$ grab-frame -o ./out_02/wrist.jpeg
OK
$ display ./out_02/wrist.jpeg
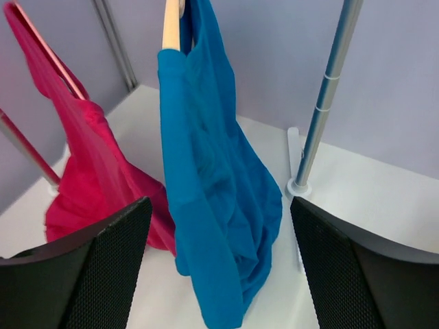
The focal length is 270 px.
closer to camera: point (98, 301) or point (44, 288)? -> point (44, 288)
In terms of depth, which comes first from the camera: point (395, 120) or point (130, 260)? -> point (130, 260)
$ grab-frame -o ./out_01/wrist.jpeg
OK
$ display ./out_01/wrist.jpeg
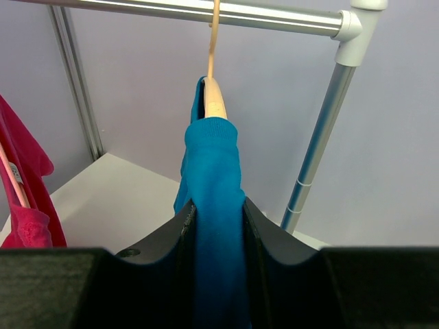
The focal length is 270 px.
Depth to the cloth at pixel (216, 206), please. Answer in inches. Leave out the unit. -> 4.9
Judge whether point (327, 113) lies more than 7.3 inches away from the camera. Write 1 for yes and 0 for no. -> 1
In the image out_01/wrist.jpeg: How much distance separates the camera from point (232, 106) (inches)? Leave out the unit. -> 21.8
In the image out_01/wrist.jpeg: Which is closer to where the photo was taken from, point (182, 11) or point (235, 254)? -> point (235, 254)
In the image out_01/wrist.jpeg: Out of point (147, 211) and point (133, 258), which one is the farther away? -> point (147, 211)
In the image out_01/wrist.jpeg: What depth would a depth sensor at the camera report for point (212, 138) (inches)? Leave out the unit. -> 5.7
